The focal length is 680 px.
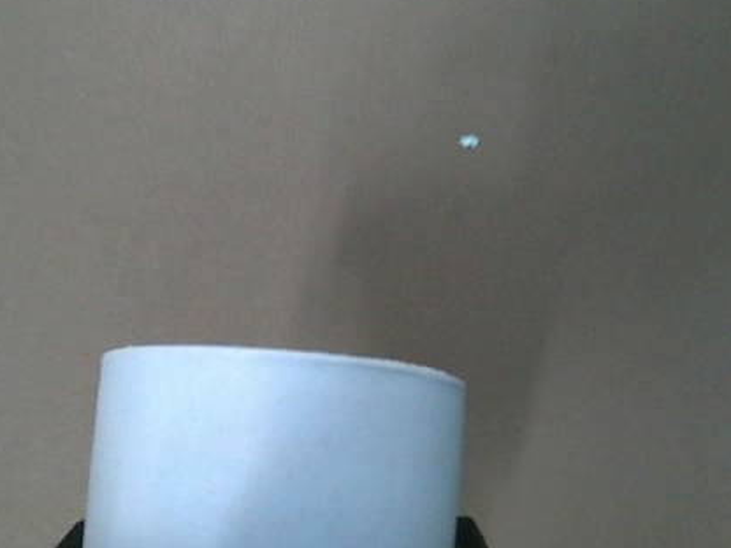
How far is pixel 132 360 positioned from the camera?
0.111 metres

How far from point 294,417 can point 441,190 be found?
0.633 feet

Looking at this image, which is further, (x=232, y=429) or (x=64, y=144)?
(x=64, y=144)

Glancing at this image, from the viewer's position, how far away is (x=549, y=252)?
0.285 metres

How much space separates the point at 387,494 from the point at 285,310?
0.174 meters

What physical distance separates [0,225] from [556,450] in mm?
246

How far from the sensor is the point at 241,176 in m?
0.275

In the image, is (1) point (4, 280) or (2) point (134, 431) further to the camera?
(1) point (4, 280)

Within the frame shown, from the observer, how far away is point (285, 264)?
276mm

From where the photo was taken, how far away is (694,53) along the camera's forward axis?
29.2 cm

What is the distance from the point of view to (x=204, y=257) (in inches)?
10.77

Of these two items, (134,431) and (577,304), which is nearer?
(134,431)

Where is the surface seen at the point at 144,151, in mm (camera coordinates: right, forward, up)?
(-90, 272, 50)

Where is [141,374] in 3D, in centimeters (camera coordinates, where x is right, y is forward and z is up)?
(-3.7, 10.9, -1.7)

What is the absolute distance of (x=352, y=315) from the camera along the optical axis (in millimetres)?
278

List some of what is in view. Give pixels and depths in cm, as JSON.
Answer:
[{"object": "cup", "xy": [264, 522], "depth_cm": 9.9}]

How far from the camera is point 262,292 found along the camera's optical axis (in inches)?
10.84

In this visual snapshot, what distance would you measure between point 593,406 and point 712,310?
63 mm
